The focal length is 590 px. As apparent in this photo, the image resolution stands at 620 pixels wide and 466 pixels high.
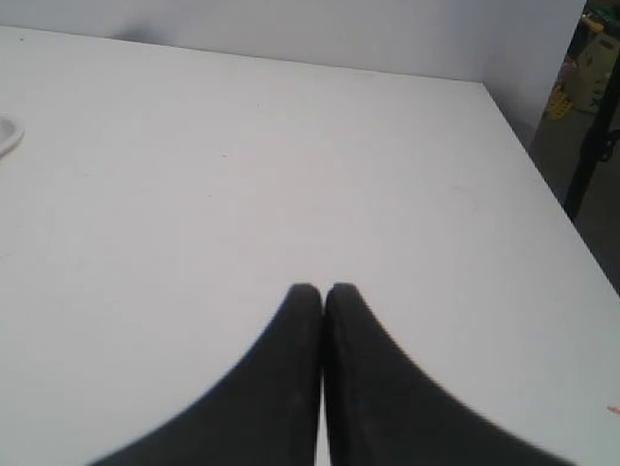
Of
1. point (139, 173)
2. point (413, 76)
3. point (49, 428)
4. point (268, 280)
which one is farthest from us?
point (413, 76)

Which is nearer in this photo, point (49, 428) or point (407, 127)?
point (49, 428)

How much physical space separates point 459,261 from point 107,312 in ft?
0.808

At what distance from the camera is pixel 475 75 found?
740mm

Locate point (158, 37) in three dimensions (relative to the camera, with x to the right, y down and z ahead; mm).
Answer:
(-185, -239, 713)

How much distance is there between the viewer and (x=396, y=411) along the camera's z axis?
7.2cm

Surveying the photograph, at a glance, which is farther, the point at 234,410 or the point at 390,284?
the point at 390,284

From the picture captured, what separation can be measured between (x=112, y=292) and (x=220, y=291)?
6.6 centimetres

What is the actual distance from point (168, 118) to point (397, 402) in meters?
0.529

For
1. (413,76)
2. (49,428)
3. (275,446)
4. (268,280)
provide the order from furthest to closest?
(413,76) → (268,280) → (49,428) → (275,446)

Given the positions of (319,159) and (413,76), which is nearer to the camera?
(319,159)

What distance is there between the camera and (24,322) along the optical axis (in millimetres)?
345

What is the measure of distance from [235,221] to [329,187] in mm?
95

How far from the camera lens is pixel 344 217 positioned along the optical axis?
466 mm

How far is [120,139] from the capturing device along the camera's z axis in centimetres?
52.1

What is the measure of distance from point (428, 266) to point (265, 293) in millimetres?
124

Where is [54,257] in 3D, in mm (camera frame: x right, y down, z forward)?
(-166, 16, 390)

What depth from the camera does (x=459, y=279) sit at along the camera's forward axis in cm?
42.2

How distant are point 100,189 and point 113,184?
0.012 metres

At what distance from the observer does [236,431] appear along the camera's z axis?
0.066 meters

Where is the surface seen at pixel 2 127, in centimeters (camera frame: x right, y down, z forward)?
(-26.0, -8.9, 50.2)

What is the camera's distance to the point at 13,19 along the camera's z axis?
2.292ft

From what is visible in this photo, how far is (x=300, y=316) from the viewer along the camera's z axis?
0.330ft
